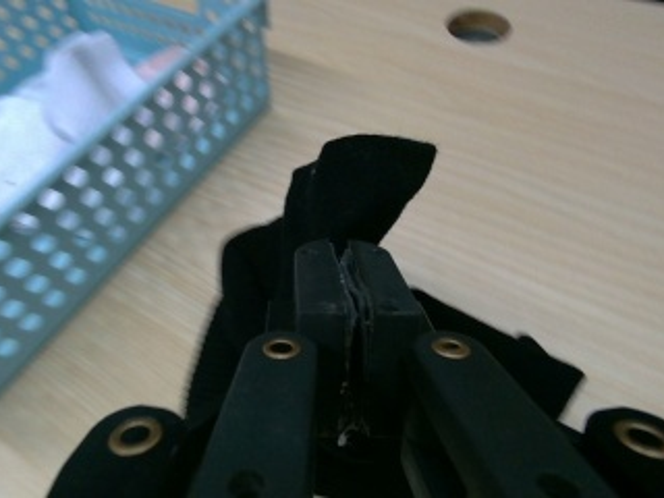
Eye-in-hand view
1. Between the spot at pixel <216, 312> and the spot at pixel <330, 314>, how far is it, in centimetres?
16.8 centimetres
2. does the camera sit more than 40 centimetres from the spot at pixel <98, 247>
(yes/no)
No
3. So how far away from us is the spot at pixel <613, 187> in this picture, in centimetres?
27.6 centimetres
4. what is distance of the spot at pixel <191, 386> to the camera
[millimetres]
214 millimetres
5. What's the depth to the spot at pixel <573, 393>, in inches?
8.3 inches
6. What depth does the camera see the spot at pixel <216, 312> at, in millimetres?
232 millimetres
